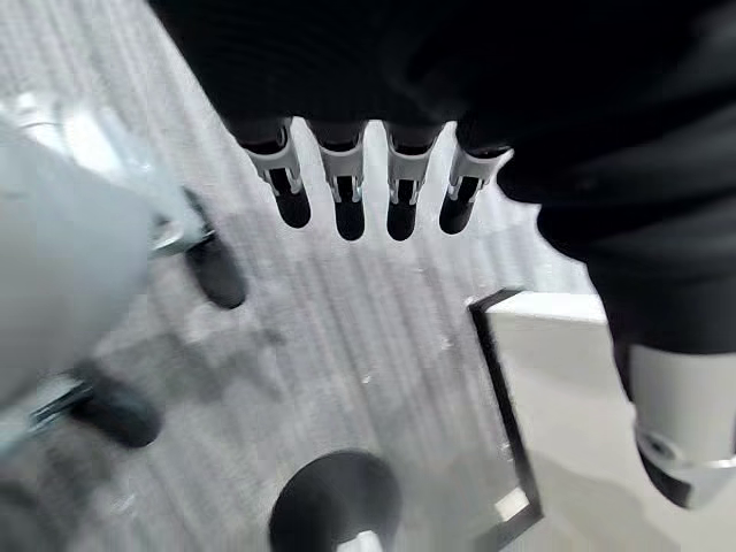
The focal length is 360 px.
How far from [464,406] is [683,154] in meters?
0.726

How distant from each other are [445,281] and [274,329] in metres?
0.328

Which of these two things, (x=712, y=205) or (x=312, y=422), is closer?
(x=712, y=205)

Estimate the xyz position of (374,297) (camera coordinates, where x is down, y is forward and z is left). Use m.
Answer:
(0.001, 0.648, 0.003)

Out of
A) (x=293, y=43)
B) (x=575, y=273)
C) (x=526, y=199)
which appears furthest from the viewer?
(x=575, y=273)

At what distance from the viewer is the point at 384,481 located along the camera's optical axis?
2.138 feet

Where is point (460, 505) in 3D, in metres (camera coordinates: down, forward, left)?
(0.434, 0.750, -0.175)

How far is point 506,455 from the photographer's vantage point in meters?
0.773

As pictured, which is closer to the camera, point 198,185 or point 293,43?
point 293,43

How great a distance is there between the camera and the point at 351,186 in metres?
0.154

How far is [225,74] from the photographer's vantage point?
67 mm

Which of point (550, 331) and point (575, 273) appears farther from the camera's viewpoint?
point (575, 273)

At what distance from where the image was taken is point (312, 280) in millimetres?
605

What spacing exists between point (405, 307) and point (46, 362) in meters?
0.543

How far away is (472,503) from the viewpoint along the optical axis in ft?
2.492

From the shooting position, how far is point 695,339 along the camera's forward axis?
8.8 centimetres

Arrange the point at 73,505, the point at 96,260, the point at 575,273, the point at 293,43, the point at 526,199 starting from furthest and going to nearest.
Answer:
the point at 575,273
the point at 73,505
the point at 96,260
the point at 526,199
the point at 293,43

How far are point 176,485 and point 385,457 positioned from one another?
352 mm

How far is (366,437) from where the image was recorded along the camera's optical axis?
0.668 meters

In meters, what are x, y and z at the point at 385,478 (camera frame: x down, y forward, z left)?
(0.334, 0.660, -0.018)

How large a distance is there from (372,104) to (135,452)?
2.144 feet

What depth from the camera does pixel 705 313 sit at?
82 mm

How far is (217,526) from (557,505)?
637 millimetres
